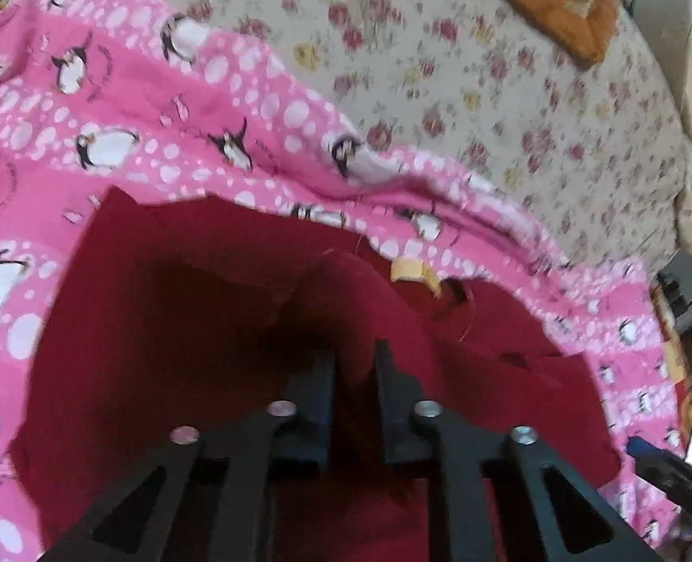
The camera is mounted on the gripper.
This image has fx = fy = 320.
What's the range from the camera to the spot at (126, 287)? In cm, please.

12 cm

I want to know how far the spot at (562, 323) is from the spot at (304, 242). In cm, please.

38 cm

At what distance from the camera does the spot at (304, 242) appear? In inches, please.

8 in

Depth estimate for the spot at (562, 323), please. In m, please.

0.37 m

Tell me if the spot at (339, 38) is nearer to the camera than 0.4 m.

Yep

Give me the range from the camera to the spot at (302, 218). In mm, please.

220 mm

